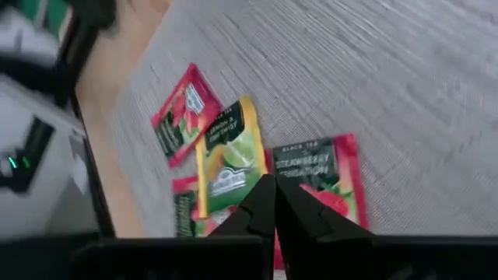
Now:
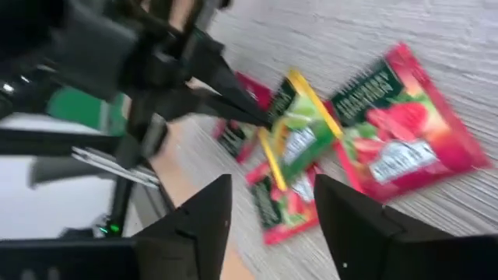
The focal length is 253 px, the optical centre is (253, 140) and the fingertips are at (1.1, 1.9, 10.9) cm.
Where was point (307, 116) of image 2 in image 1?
[245, 158]
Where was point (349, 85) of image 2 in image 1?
[293, 145]
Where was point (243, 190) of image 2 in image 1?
[168, 193]
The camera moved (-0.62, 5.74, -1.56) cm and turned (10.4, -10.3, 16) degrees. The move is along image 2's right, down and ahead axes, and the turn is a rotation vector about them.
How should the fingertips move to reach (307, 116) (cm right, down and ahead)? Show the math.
Same point in image 1: (245, 158)
Lens distortion: small
Corrected for the turn = (245, 158) rotated by (-10.4, 10.3, -16) degrees = (303, 200)
Shift in y = 200 - 116 = 84 px
Pixels from centre = 200 - 140 = 60 px
Depth = (focal length · move down - pixels from centre · move ahead) / shift = (253 · 5.74 - 60 · (-1.56)) / 84 = (1452.22 - (-93.6)) / 84 = 1545.82 / 84 = 18.4 cm
Right of the camera = (x - centre x) · depth / focal length = (307 - 253) · 18.4 / 253 = 3.9 cm
Down from the camera = (y - centre y) · depth / focal length = (116 - 140) · 18.4 / 253 = -1.7 cm
From the fingertips = (right, down, depth) - fingertips = (3.9, -1.7, 18.4) - (1.1, 1.9, 10.9) = (2.8, -3.6, 7.5) cm
Between the fingers? no
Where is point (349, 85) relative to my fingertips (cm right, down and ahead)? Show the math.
Same point in image 1: (293, 145)
Lens distortion: small
Corrected for the turn = (293, 145) rotated by (-10.4, 10.3, -16) degrees = (349, 174)
Shift in y = 174 - 85 = 89 px
Pixels from centre = 174 - 140 = 34 px
Depth = (focal length · move down - pixels from centre · move ahead) / shift = (253 · 5.74 - 34 · (-1.56)) / 89 = (1452.22 - (-53.04)) / 89 = 1505.26 / 89 = 16.9 cm
Right of the camera = (x - centre x) · depth / focal length = (349 - 253) · 16.9 / 253 = 6.4 cm
Down from the camera = (y - centre y) · depth / focal length = (85 - 140) · 16.9 / 253 = -3.7 cm
From the fingertips = (right, down, depth) - fingertips = (6.4, -3.7, 16.9) - (1.1, 1.9, 10.9) = (5.3, -5.6, 6.0) cm
Between the fingers? no
